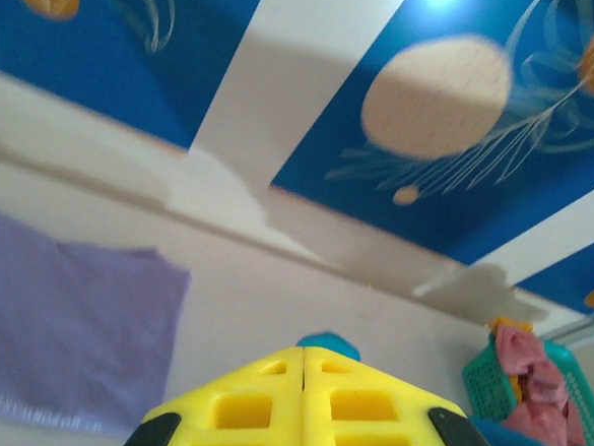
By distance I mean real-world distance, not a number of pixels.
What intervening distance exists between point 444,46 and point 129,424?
530mm

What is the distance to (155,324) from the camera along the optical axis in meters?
0.50

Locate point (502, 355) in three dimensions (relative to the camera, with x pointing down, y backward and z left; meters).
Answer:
(0.214, -0.643, -0.332)

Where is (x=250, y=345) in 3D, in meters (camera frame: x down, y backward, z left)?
(0.176, -0.574, 0.067)

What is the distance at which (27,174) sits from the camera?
55.0 cm

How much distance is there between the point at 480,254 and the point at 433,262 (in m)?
0.08

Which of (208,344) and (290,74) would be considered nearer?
(290,74)

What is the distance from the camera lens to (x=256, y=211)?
2.078 ft

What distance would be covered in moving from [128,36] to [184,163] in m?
0.18

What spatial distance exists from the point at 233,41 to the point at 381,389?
1.407 feet

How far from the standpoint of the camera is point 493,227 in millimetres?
652

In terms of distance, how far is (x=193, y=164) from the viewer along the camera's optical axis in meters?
0.56

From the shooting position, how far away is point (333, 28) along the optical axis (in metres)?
0.41

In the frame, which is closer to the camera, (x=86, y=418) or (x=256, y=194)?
(x=86, y=418)

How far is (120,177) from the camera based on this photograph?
1.900 feet

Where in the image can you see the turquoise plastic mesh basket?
(485, 384)

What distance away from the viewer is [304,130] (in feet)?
1.69

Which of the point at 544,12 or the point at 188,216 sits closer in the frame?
the point at 544,12
